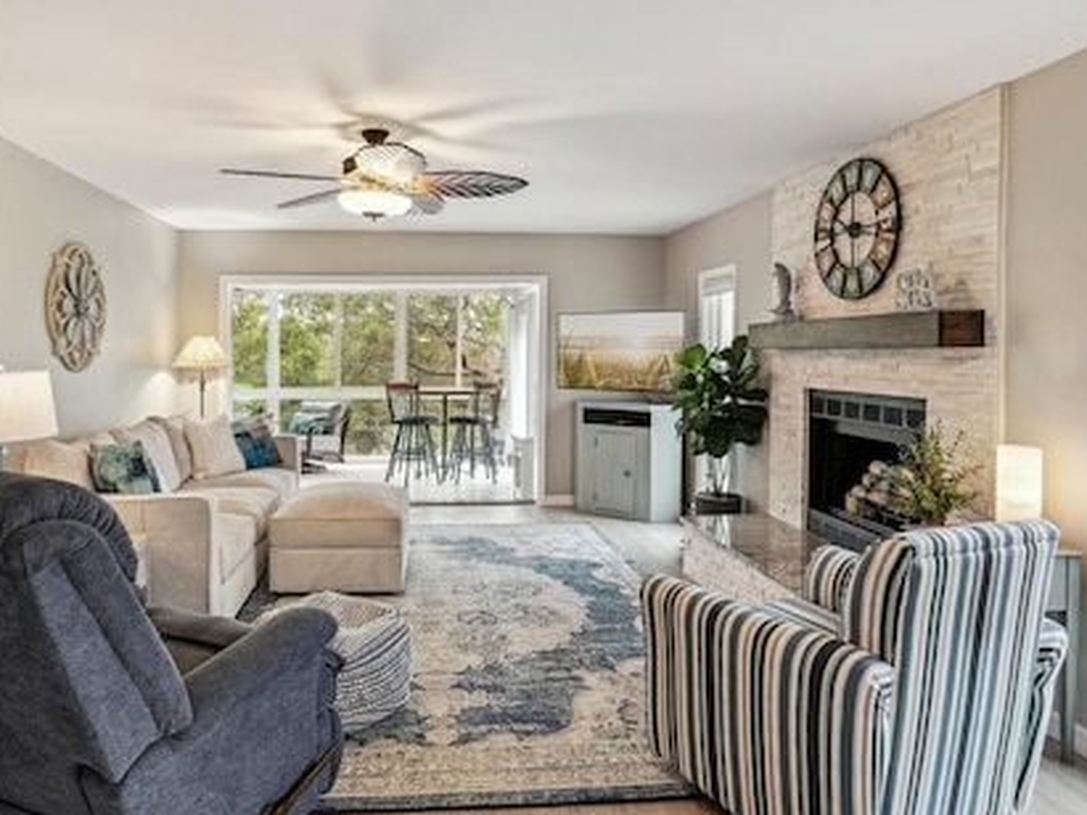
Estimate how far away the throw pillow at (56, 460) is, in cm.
397.7
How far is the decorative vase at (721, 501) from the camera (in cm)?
563.3
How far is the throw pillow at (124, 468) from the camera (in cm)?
416.4
